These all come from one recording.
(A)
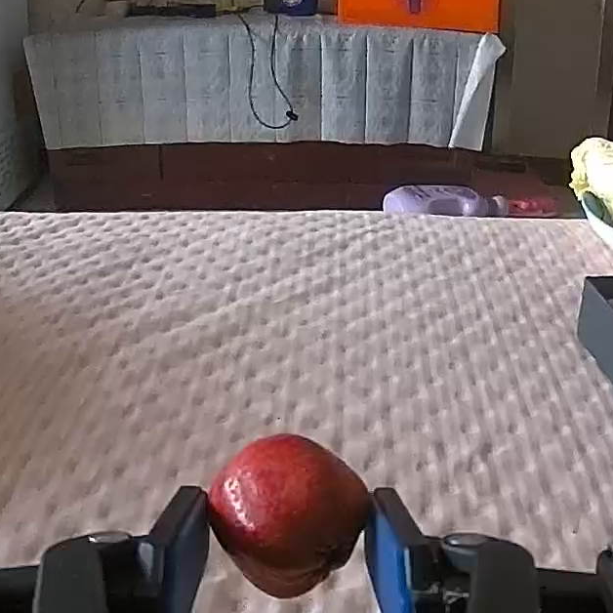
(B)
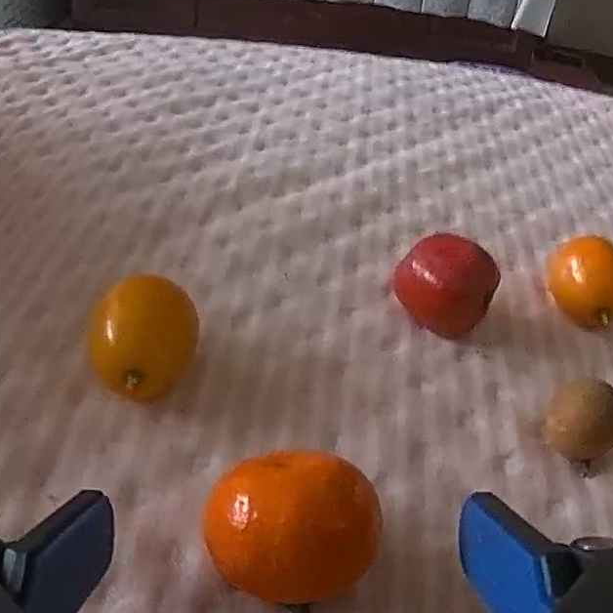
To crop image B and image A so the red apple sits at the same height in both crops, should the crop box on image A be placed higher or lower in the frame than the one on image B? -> lower
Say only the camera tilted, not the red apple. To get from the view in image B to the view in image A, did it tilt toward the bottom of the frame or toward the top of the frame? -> toward the top of the frame
